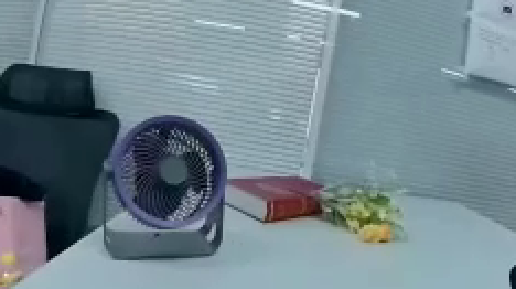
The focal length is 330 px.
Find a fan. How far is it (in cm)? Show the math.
Location: (168, 164)
Endpoints: (109, 187), (223, 187)
Size in the image = 223 - 109 = 114 px
True size ≈ 15.3 cm
Depth = focal length · true size / size in the image = 330 · 15.3 / 114 = 44.3 cm
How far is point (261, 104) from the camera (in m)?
1.162
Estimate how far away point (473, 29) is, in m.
1.188
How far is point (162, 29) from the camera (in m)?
1.092
